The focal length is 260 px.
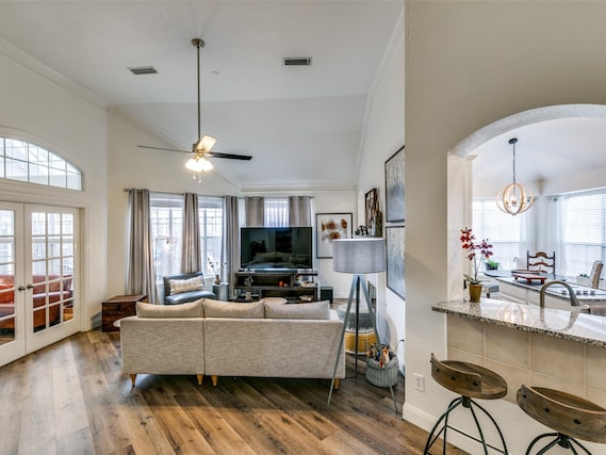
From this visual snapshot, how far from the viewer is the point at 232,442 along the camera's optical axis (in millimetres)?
1938

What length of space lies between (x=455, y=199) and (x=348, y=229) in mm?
4244

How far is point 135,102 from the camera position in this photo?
426 cm

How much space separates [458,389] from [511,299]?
12.2 feet

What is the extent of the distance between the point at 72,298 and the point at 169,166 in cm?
279

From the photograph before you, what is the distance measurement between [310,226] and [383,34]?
157 inches

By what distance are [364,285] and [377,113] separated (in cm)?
240

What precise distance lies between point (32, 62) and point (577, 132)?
23.5ft

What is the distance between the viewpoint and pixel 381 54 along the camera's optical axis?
3.07 meters

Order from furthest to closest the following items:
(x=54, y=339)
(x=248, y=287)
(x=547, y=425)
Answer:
(x=248, y=287) > (x=54, y=339) > (x=547, y=425)

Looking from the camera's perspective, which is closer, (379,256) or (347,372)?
(379,256)

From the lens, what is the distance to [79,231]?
12.9ft

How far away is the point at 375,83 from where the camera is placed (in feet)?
11.9

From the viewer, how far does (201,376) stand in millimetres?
2649

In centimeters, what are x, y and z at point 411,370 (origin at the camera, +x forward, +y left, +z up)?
(221, -88, -117)

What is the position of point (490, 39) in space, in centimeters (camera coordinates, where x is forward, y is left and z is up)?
(180, -122, 123)

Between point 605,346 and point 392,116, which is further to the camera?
point 392,116

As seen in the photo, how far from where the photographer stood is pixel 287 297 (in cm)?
552

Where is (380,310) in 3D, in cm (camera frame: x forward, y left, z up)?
(368, -105, -114)

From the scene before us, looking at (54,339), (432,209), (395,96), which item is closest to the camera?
(432,209)

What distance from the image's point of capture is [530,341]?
1.70 meters

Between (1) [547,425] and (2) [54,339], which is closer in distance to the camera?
(1) [547,425]

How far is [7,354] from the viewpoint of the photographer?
2949 mm
